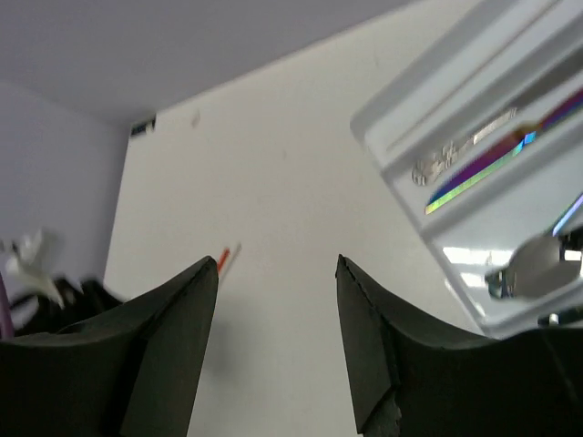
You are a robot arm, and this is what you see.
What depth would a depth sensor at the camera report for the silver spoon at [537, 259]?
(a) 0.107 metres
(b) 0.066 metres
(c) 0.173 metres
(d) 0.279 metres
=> d
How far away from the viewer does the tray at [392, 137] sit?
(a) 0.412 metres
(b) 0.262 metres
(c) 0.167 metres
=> a
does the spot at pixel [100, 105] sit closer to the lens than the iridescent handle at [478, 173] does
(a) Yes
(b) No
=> b
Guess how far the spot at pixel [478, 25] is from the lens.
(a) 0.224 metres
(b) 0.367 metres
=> b
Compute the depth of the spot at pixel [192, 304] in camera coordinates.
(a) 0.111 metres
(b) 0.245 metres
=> a
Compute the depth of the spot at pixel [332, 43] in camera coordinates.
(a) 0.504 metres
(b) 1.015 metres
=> a
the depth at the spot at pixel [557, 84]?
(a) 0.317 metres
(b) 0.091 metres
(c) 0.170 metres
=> a
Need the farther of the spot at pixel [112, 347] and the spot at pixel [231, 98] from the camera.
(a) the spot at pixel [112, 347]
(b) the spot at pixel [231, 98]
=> b
